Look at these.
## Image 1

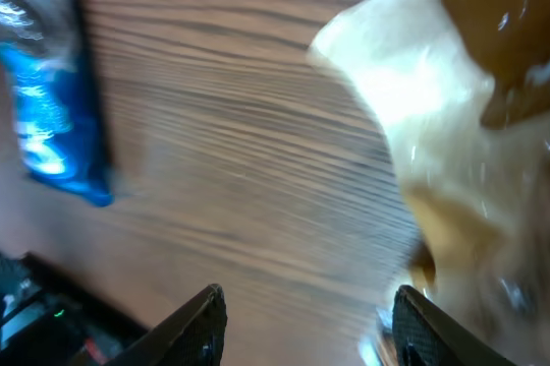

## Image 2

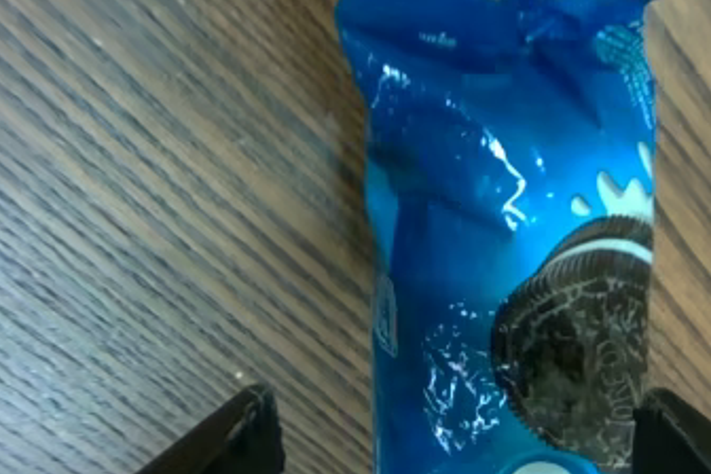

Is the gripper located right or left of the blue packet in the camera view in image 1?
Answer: right
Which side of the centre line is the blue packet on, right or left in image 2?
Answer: right
